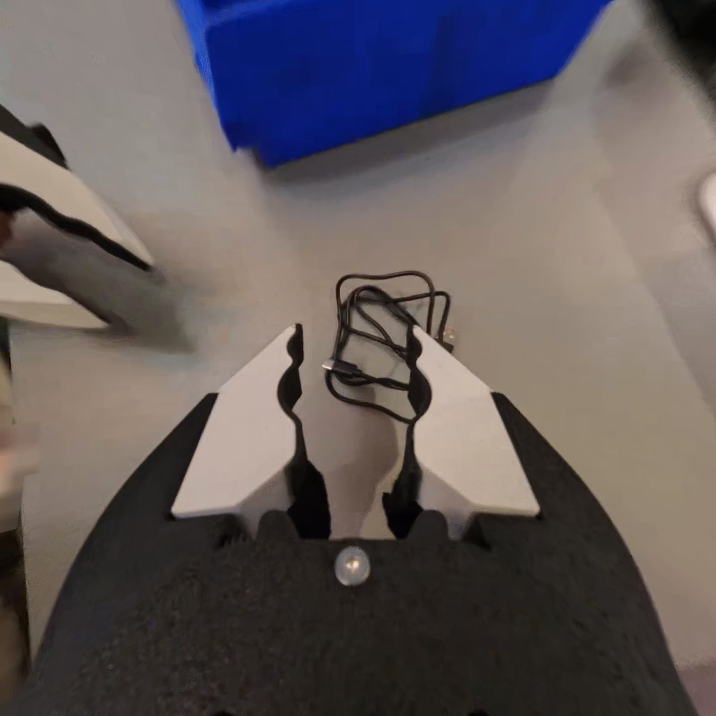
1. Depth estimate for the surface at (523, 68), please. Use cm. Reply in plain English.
The distance from the camera to the surface at (523, 68) is 23.7cm.
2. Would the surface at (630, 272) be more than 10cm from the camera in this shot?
Yes
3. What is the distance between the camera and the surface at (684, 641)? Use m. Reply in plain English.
The camera sees the surface at (684, 641) at a depth of 0.182m.
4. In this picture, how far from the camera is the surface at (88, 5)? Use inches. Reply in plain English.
In camera coordinates, the surface at (88, 5) has a depth of 10.9in.
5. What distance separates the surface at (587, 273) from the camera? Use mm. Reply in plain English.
The surface at (587, 273) is at a depth of 226mm.
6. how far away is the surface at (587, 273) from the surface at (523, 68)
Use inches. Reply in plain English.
The distance separating the surface at (523, 68) and the surface at (587, 273) is roughly 6.7in.
